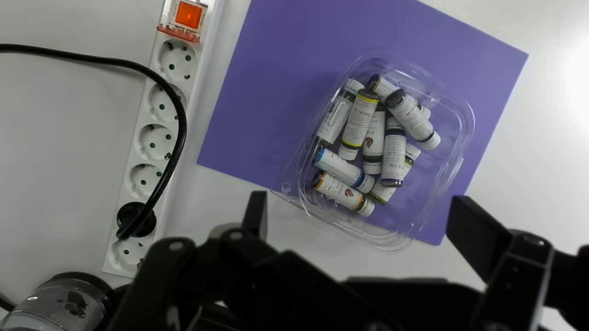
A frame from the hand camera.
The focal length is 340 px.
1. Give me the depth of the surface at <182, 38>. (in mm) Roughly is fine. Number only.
323
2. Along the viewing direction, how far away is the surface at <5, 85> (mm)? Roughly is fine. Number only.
348
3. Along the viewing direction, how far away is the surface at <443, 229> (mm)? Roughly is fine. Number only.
441
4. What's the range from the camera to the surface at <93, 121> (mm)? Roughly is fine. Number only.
364
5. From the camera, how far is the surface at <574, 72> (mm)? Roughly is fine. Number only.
419
